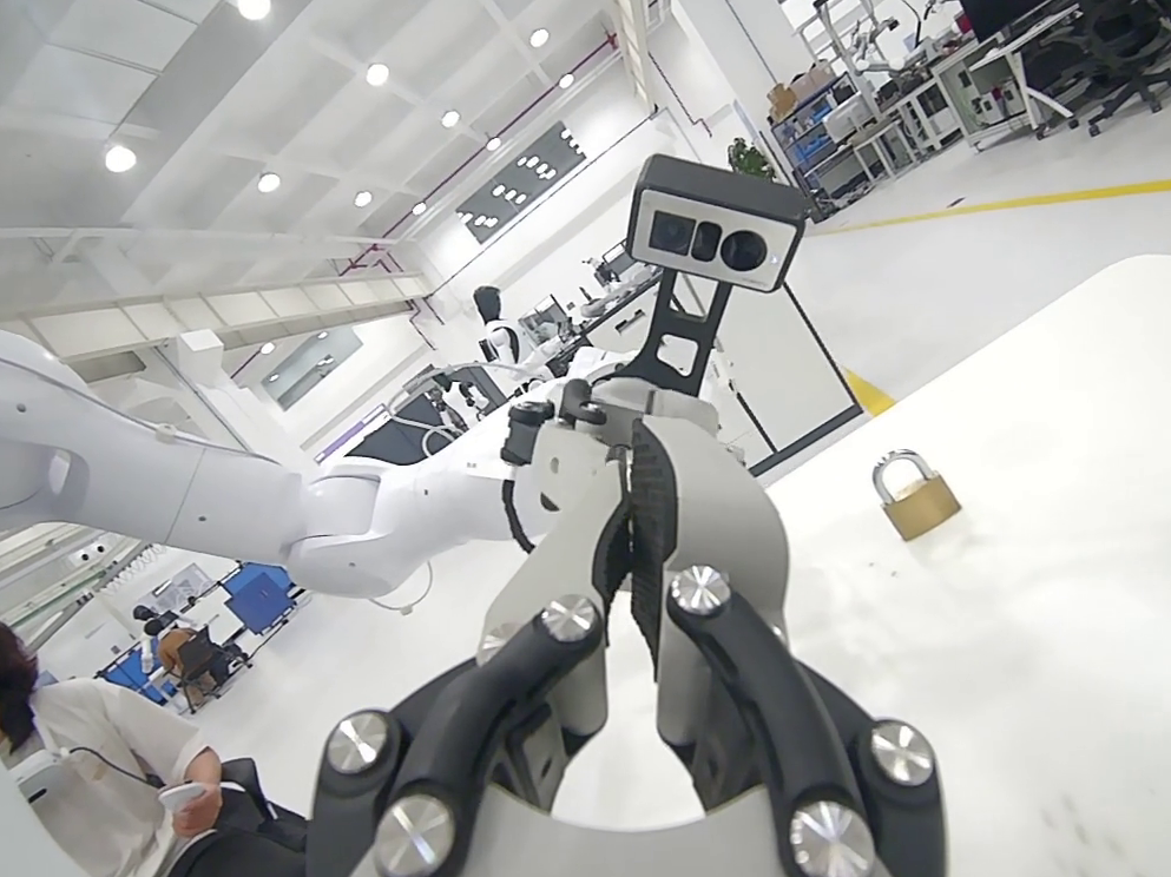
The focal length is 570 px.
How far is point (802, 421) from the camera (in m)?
2.430
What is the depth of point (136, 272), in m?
4.429
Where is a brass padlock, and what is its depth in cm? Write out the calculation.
Position in the image: (929, 500)
Opposite edges: (884, 509), (937, 473)
Size in the image = √((937 - 884)² + (509 - 473)²) = 64 px
True size ≈ 4.3 cm
Depth = focal length × true size / size in the image = 570 × 4.3 / 64 = 38.3 cm
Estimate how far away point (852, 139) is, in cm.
577.0
